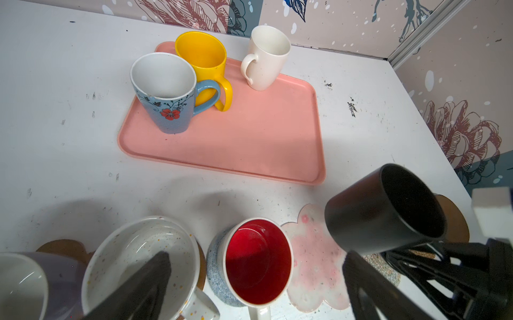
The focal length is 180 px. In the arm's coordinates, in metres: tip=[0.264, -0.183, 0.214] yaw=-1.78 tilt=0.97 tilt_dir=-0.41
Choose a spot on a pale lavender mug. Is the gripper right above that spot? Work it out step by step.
Pale lavender mug: at (64, 274)
Spot straight below the gripper: (223, 258)
Gap right in the image ≈ -0.145 m
Gap up in the image ≈ -0.011 m
Image right, in the arm's axes = (cos(yaw), sin(yaw)) = (cos(-1.78), sin(-1.78)) = (-0.208, -0.978)
Image up, in the arm's axes = (-sin(yaw), cos(yaw)) = (0.978, -0.208)
Move = gap right × image right + gap up × image up = -0.145 × (-0.208, -0.978) + (-0.011) × (0.978, -0.208) = (0.019, 0.144) m
Goal = tip + move = (0.264, -0.183) + (0.019, 0.144) = (0.283, -0.039) m
Distance to move = √(0.019² + 0.144²) = 0.145 m
Lined up (within 0.02 m)? 0.145 ≥ 0.02, so no
